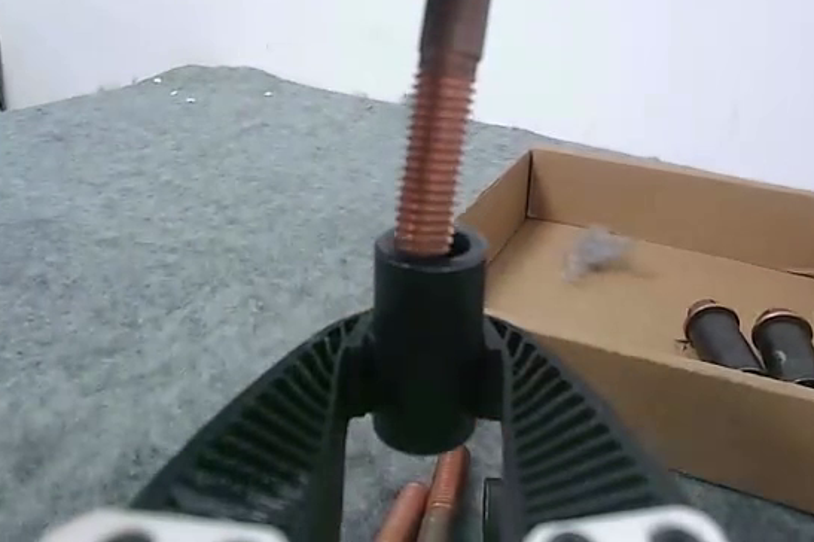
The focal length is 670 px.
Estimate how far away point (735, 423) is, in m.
0.193
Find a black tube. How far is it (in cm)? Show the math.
Pixel: (429, 300)
Edges: (372, 339), (482, 342)
Apparent size = sqrt((482 - 372)^2 + (342 - 339)^2) = 110 px
Real size ≈ 1.8 cm
Distance from the camera = focal length * real size / apparent size = 670 * 1.8 / 110 = 11.0 cm
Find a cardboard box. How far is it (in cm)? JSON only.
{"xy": [753, 247], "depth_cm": 32.1}
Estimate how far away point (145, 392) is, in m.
0.241
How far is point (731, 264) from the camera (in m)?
0.325
